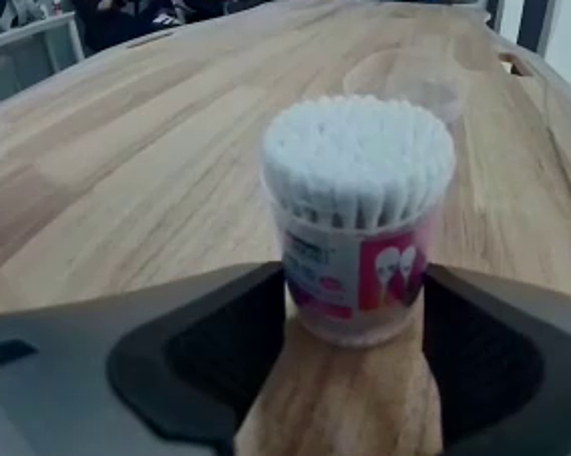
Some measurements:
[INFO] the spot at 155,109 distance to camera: 0.283 m
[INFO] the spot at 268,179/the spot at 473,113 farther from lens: the spot at 473,113
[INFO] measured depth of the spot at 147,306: 0.079 m
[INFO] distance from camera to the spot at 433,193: 0.072 m
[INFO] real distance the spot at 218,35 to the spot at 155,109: 0.354 m
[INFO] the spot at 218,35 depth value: 0.522 m
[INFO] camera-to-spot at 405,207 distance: 0.072 m
